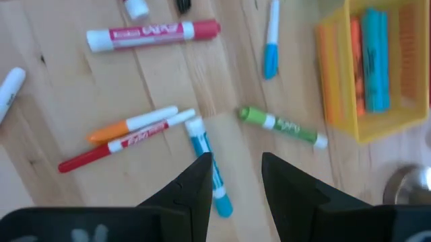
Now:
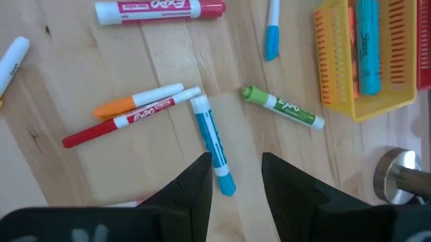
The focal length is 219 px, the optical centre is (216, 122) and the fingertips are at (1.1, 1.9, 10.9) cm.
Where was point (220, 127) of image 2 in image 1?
[217, 150]
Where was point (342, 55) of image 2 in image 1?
[345, 72]
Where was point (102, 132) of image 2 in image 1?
[97, 157]
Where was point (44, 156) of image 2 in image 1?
[41, 181]
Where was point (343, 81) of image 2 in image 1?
[347, 98]
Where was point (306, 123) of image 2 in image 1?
[307, 142]
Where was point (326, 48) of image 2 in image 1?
[329, 65]
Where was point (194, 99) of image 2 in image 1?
[189, 121]
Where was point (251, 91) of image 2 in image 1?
[248, 111]
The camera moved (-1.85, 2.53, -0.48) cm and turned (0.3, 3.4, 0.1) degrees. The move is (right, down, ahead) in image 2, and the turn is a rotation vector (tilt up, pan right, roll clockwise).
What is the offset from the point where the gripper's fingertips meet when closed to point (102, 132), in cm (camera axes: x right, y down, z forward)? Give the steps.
In image 1: (97, 157)
Lens distortion: small
Without the rotation = (97, 157) rotated by (-0.3, -3.4, -0.1) degrees = (80, 160)
Shift in y = 160 - 132 = 28 px
Pixels from centre = 160 - 122 = 38 px
Depth = (focal length · move down - pixels from centre · move ahead) / shift = (219 · 2.53 - 38 · (-0.48)) / 28 = (554.07 - (-18.24)) / 28 = 572.31 / 28 = 20.4 cm
Right of the camera = (x - centre x) · depth / focal length = (102 - 216) · 20.4 / 219 = -10.6 cm
Down from the camera = (y - centre y) · depth / focal length = (132 - 122) · 20.4 / 219 = 0.9 cm
From the fingertips = (right, down, depth) - fingertips = (-10.6, 0.9, 20.4) - (1.1, 1.9, 10.9) = (-11.7, -1.0, 9.5) cm
Between the fingers? no
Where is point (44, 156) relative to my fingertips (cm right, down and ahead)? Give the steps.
In image 1: (41, 181)
Lens distortion: small
Without the rotation = (41, 181) rotated by (-0.3, -3.4, -0.1) degrees = (18, 186)
Shift in y = 186 - 156 = 30 px
Pixels from centre = 186 - 122 = 64 px
Depth = (focal length · move down - pixels from centre · move ahead) / shift = (219 · 2.53 - 64 · (-0.48)) / 30 = (554.07 - (-30.72)) / 30 = 584.79 / 30 = 19.5 cm
Right of the camera = (x - centre x) · depth / focal length = (44 - 216) · 19.5 / 219 = -15.3 cm
Down from the camera = (y - centre y) · depth / focal length = (156 - 122) · 19.5 / 219 = 3.0 cm
From the fingertips = (right, down, depth) - fingertips = (-15.3, 3.0, 19.5) - (1.1, 1.9, 10.9) = (-16.4, 1.1, 8.6) cm
Between the fingers? no
